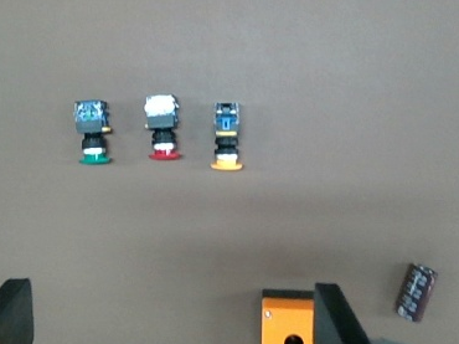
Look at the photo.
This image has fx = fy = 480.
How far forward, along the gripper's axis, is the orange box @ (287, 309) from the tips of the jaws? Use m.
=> 0.354 m from the fingertips.
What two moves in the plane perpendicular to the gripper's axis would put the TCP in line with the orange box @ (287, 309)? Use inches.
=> You'd move 4.0 in right and 7.7 in down.
